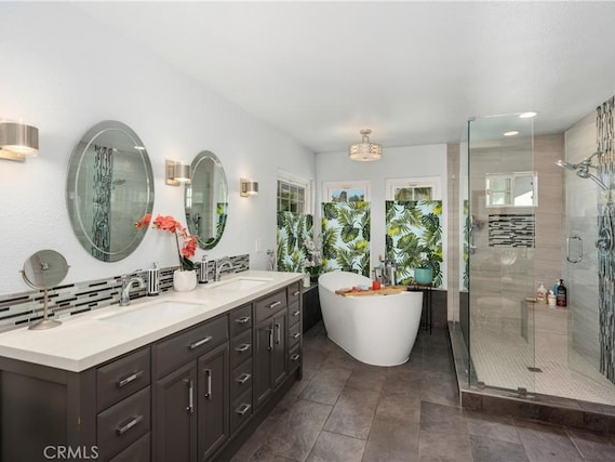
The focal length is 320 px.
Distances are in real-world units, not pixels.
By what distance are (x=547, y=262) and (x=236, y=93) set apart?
4052mm

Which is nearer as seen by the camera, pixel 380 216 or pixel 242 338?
pixel 242 338

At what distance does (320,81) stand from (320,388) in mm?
2500

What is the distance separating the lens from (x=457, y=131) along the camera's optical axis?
382 cm

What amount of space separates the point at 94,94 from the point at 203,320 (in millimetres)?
1357

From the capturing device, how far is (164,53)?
2.14m

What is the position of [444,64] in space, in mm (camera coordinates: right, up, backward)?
(946, 1145, -2203)

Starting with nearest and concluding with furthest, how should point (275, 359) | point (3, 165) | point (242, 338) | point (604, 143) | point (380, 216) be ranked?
point (3, 165) → point (242, 338) → point (275, 359) → point (604, 143) → point (380, 216)

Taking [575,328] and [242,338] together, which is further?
[575,328]

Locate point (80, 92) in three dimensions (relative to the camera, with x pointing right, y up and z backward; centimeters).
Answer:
(-118, 72, -173)

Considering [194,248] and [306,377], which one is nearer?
[194,248]

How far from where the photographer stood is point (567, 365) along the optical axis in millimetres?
3011

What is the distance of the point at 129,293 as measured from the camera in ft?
6.31

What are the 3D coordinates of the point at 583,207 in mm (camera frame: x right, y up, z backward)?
(2885, 248, -3303)

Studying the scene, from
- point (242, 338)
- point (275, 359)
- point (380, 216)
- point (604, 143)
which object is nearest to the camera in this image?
point (242, 338)

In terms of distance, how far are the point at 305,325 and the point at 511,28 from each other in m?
3.46

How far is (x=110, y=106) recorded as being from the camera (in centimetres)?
189

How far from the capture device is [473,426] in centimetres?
221

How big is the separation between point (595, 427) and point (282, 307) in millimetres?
2299

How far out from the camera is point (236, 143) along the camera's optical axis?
3.09 metres

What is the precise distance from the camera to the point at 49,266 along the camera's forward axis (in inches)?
59.4

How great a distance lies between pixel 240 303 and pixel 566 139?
4.17 metres

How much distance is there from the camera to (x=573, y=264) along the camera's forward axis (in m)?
3.50
